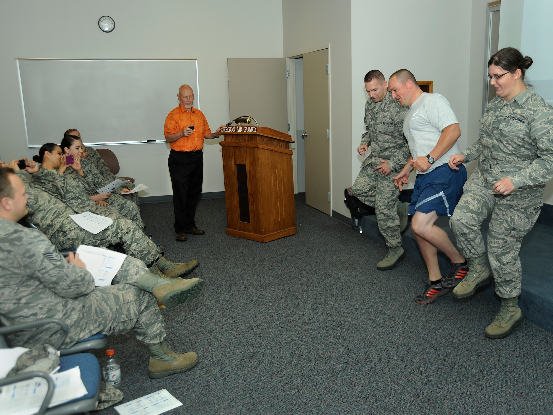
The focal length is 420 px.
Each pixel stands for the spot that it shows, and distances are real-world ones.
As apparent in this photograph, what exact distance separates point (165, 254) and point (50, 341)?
2528mm

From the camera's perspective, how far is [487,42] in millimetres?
4564

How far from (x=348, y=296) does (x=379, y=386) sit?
1.05m

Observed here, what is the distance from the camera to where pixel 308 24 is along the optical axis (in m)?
5.77

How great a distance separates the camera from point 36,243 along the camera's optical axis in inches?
65.7

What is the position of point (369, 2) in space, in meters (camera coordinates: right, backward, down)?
(1.01, -4.57, -2.22)

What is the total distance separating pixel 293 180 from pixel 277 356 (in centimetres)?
260

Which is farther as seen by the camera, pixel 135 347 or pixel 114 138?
pixel 114 138

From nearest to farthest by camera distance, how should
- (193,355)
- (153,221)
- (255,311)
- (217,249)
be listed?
(193,355), (255,311), (217,249), (153,221)

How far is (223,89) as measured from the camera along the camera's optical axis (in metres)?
6.81

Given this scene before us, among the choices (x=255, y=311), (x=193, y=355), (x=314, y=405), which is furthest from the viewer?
(x=255, y=311)

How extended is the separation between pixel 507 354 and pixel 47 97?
257 inches

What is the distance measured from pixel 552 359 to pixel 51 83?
6.73 metres

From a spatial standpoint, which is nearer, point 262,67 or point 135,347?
point 135,347

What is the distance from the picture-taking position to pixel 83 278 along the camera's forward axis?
1.83 metres

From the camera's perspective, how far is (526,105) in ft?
7.49

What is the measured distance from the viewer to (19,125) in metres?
6.25

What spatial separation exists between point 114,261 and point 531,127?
7.55 ft

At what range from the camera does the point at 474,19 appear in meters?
4.77

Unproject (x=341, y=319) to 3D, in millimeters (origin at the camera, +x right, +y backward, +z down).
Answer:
(435, -2817, 748)

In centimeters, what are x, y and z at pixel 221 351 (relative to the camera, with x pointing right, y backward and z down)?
(-32, -251, 85)

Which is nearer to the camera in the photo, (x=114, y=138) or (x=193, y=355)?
(x=193, y=355)

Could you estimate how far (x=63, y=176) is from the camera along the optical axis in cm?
330
